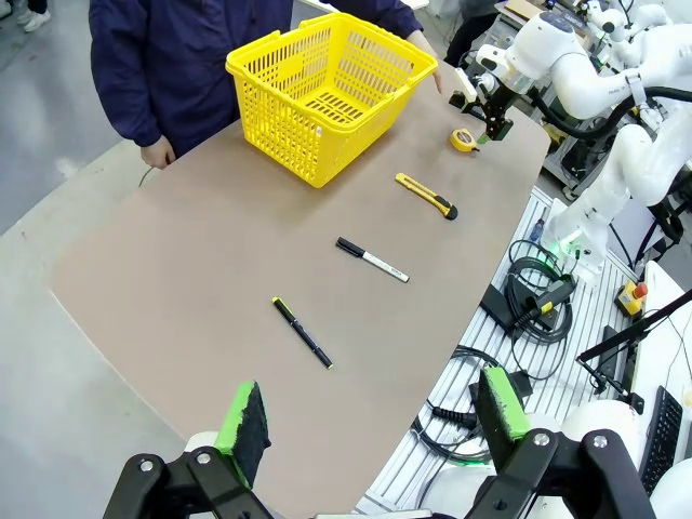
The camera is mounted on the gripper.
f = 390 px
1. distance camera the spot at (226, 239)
Depth: 61.6 centimeters.
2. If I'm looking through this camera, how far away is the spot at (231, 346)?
53.4 centimeters or so.
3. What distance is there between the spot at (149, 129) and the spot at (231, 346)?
Roughly 49.4 centimeters.
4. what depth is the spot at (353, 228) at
It's 68.5 centimeters away.
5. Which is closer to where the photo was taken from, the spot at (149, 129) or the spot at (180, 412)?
It looks like the spot at (180, 412) is nearer.
